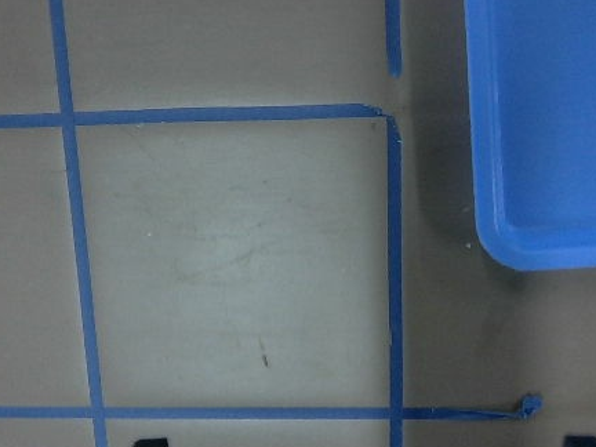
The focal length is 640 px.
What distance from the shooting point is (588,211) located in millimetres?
431

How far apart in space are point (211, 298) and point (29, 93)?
19.4cm

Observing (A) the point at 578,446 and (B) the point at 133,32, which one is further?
(B) the point at 133,32

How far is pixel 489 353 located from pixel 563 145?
158 millimetres

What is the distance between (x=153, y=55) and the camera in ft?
1.443

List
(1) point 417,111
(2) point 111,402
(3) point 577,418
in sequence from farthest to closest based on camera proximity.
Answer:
(2) point 111,402 → (3) point 577,418 → (1) point 417,111

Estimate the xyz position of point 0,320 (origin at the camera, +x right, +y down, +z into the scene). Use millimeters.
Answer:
(-226, 74, 496)

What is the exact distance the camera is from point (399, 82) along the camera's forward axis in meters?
0.426

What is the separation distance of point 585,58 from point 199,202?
0.916ft

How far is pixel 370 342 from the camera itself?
0.471 meters

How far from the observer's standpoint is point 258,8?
1.397 feet

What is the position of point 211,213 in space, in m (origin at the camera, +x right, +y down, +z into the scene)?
(-0.062, -0.007, 0.461)

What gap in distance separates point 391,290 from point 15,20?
323 millimetres

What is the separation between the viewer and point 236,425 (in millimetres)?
497

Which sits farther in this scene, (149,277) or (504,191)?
(149,277)

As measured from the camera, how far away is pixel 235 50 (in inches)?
17.07

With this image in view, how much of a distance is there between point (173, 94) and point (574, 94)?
271 millimetres

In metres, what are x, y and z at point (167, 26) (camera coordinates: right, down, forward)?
(-0.088, -0.134, 0.435)

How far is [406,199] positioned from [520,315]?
11.9cm

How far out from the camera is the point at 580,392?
18.23 inches

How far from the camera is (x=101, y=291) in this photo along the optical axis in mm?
483

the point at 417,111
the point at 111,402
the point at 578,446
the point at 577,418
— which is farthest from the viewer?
the point at 111,402

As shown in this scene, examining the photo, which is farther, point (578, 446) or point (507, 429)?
point (507, 429)
